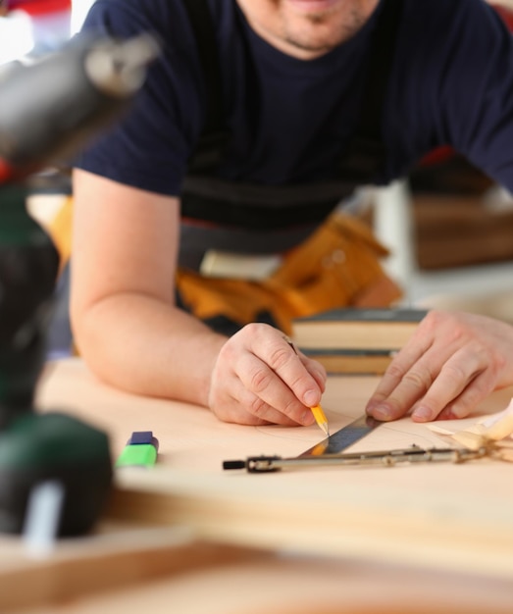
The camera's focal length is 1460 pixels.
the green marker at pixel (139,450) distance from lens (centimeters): 115.0
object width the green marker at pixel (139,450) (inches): 1.1
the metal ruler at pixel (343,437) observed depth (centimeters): 122.7
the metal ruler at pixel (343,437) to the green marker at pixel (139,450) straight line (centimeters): 18.2
